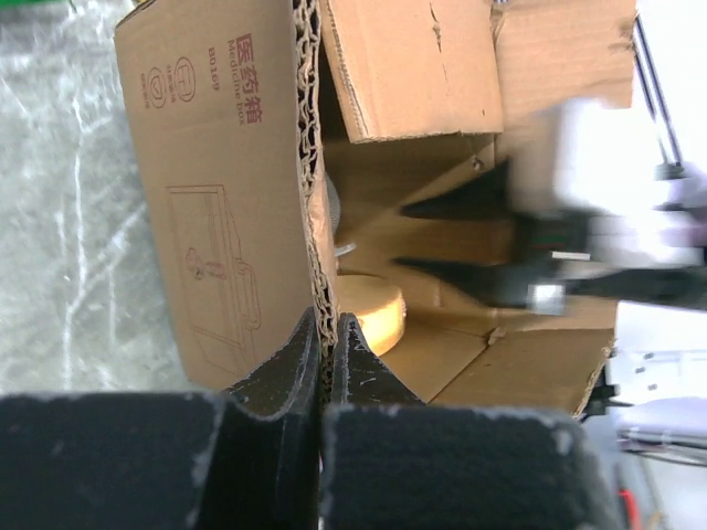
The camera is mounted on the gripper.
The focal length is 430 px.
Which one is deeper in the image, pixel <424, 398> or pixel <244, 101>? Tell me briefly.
Looks like pixel <424, 398>.
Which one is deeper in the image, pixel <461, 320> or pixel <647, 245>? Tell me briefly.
Looks like pixel <461, 320>.
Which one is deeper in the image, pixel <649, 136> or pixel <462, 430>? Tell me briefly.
Looks like pixel <649, 136>.
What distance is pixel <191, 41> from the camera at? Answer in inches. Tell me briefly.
The depth is 6.9 inches.
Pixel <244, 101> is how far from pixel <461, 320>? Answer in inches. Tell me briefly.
Around 10.1 inches.
